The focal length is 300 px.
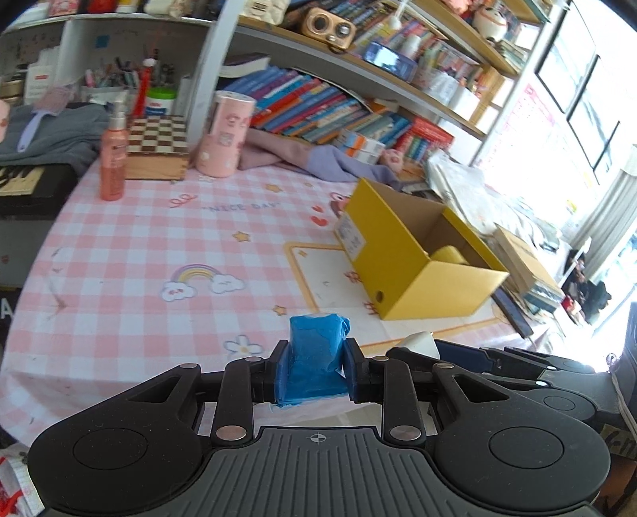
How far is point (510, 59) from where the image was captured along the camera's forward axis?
65.9 cm

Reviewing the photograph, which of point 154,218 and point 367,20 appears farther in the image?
point 367,20

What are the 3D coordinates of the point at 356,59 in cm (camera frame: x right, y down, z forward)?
(9.3, -54.8, 61.0)

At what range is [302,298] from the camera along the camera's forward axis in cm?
38.7

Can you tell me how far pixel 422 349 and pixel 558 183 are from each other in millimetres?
2547

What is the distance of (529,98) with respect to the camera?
3.632 ft

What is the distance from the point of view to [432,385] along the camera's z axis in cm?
8.8

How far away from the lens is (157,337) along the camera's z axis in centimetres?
26.0

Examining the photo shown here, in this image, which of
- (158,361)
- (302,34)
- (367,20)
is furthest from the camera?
(367,20)

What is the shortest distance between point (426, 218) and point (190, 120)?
1.889 ft

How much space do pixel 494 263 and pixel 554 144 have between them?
181.2 cm

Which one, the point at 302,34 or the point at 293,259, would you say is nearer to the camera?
the point at 293,259

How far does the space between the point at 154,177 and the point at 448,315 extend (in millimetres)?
567

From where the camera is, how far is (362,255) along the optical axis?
46.6 cm

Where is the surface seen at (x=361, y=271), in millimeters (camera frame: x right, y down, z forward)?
(65, -4, 466)

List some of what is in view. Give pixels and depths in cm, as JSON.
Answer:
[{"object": "crumpled blue packet", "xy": [315, 330], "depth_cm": 14.3}, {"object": "pink checked tablecloth", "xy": [159, 247], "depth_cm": 34.8}]

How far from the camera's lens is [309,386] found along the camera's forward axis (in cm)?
12.1

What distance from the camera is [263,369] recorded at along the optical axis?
0.102 meters
